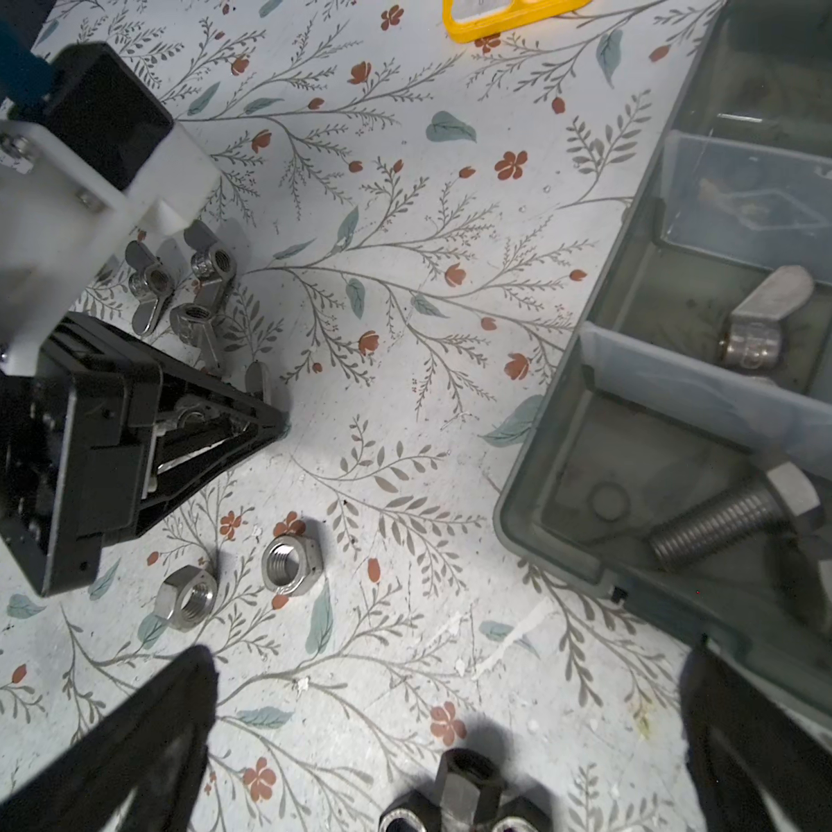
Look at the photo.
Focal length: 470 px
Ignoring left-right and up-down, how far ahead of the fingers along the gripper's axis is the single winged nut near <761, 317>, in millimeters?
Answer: 95 mm
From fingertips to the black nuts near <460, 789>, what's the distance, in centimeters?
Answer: 9.3 cm
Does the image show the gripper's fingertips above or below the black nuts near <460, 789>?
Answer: above
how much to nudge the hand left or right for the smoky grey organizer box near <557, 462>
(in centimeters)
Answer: 4.6 cm to the right
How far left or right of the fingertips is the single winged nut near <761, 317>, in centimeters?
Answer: 11.1 cm to the right
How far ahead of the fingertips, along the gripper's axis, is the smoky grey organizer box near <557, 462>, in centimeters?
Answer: 9.8 cm
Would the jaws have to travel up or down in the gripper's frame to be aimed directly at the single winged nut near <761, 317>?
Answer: up
